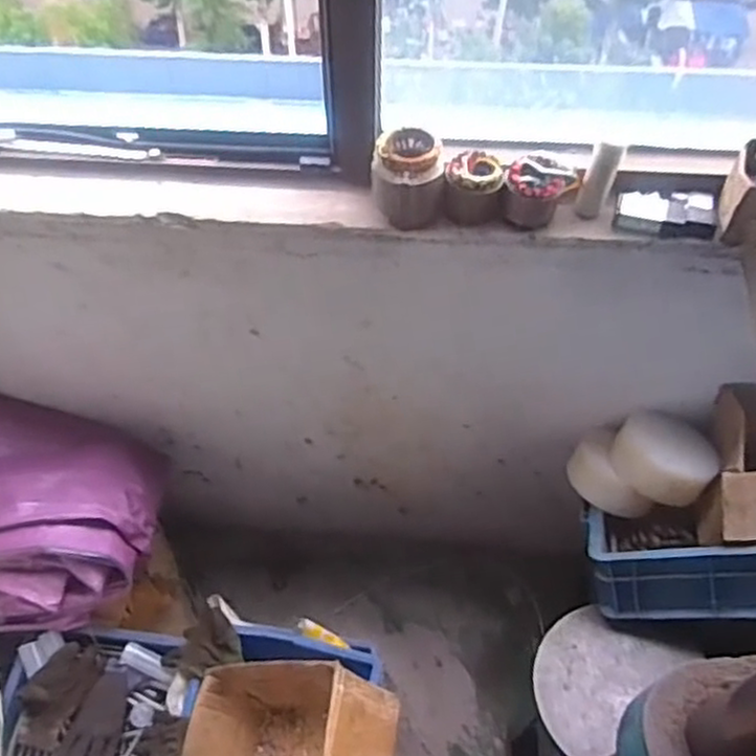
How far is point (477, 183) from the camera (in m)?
0.90
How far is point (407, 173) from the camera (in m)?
0.88
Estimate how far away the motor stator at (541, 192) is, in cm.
92.1
